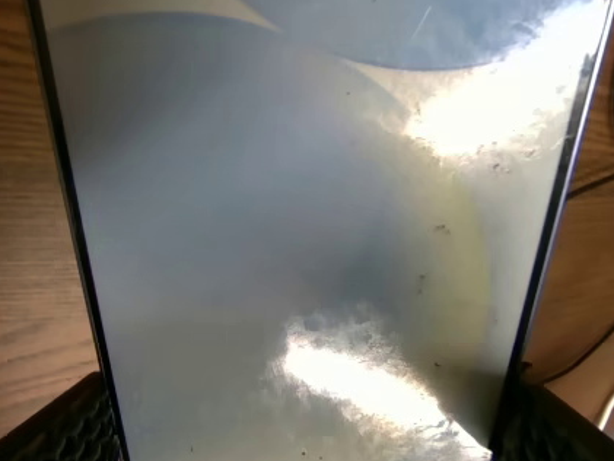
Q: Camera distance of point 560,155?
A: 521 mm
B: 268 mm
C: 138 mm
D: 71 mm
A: D
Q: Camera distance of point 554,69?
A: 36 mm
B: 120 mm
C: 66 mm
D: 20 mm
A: C
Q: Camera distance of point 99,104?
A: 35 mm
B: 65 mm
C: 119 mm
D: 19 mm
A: B
